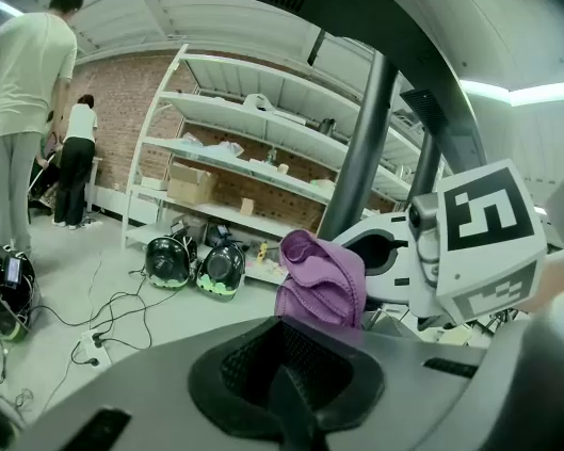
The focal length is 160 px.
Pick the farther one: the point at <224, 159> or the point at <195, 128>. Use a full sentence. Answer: Of the two, the point at <224, 159> and the point at <195, 128>, the farther is the point at <195, 128>.
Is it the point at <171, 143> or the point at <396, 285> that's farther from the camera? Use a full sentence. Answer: Between the point at <171, 143> and the point at <396, 285>, the object deeper in the scene is the point at <171, 143>.
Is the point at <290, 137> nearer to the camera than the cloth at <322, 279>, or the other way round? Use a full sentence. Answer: Looking at the cloth at <322, 279> and the point at <290, 137>, the camera sits closer to the cloth at <322, 279>.
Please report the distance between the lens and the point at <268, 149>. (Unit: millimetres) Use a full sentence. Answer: The camera's distance to the point at <268, 149> comes out to 1815 millimetres.
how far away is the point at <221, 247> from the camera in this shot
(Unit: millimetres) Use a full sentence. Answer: The camera's distance to the point at <221, 247> comes out to 1123 millimetres.
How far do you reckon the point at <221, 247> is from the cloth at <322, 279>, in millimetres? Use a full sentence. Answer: A straight line from the point at <221, 247> to the cloth at <322, 279> would be 1110 millimetres long.
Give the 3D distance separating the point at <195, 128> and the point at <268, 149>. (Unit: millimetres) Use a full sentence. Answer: The actual distance between the point at <195, 128> and the point at <268, 149> is close to 924 millimetres.
